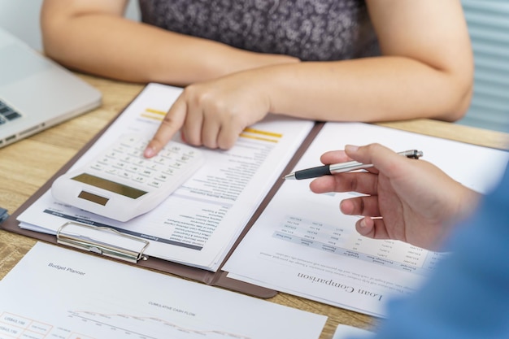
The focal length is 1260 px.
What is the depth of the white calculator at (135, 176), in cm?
127.0
